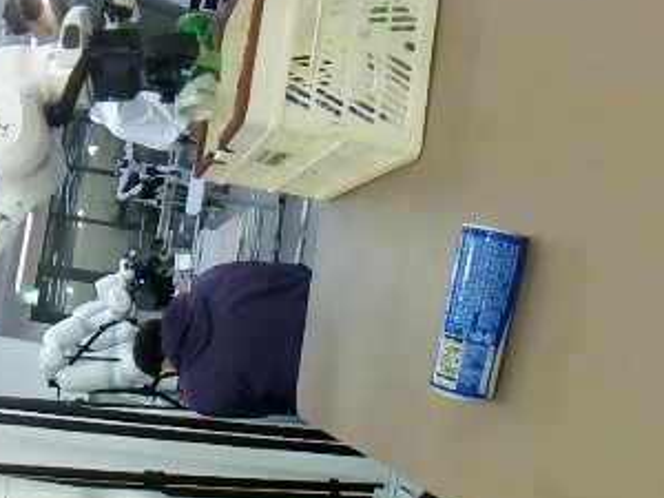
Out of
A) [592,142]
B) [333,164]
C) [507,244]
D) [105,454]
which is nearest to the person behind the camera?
[592,142]

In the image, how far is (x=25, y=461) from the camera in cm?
164.5

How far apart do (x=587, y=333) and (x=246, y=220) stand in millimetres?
2808

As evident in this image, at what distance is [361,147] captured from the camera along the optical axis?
86.2 centimetres

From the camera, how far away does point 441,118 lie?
832 mm

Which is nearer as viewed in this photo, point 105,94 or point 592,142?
point 592,142

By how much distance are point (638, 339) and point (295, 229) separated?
2.927m

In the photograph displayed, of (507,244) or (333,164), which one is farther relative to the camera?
(333,164)

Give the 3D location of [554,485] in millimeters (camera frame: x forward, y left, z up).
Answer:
(508, -151, -157)

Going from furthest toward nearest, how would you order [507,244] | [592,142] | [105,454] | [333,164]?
[105,454] → [333,164] → [507,244] → [592,142]

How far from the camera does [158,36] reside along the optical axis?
0.961 m

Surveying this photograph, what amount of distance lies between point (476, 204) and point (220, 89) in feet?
1.505

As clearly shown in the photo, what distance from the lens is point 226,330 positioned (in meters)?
1.939

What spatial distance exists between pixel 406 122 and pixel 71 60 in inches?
16.09

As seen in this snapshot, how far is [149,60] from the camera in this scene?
0.959 meters

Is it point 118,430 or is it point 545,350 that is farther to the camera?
point 118,430

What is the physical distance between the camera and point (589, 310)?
1.680 feet

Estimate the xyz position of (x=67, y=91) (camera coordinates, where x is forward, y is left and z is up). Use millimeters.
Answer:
(929, 318, 198)

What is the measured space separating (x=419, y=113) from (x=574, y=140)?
1.033 feet

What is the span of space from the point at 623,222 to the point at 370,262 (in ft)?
1.650

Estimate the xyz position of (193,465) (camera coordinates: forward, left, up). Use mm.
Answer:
(1782, 322, -497)

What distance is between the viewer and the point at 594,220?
527 mm

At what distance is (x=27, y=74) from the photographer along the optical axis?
928 mm
